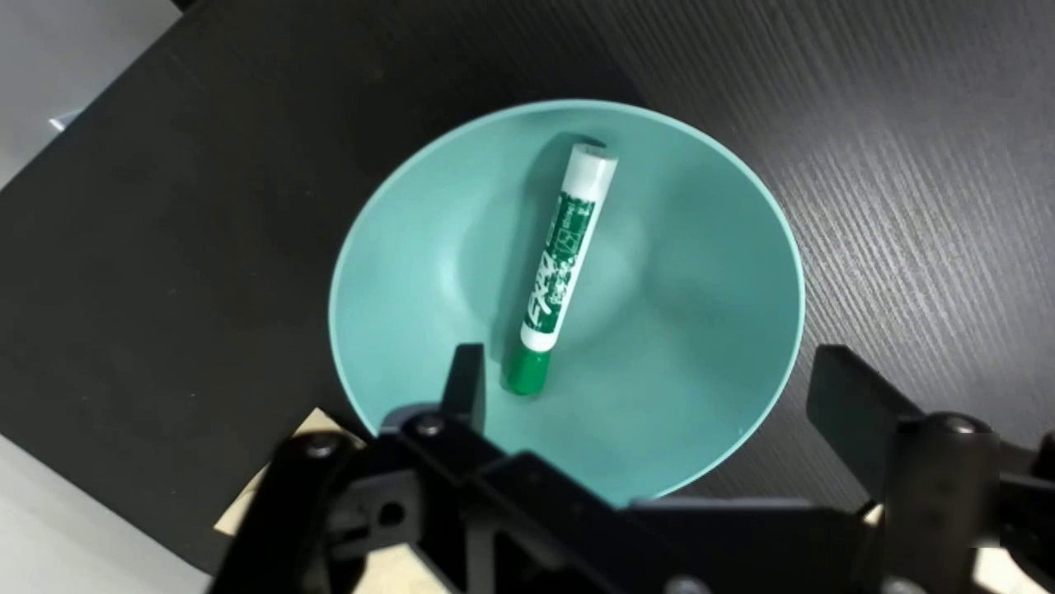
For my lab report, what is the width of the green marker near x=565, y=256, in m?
0.016 m.
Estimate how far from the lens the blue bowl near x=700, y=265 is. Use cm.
25.5 cm.
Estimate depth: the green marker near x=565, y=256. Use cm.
23.9 cm.
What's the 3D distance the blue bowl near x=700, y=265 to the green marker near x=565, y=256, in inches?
2.4 in.
